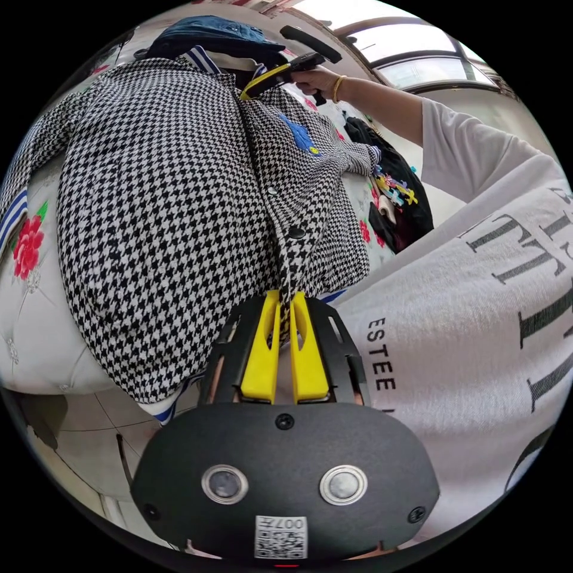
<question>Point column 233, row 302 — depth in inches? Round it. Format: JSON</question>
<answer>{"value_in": 6}</answer>
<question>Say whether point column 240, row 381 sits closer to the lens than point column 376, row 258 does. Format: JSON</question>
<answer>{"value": true}</answer>
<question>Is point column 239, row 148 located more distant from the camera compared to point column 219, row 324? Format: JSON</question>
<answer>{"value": true}</answer>
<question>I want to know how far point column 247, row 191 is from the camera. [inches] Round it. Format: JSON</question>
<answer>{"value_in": 7}</answer>
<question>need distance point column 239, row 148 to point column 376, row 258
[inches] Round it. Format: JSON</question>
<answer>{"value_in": 20}</answer>
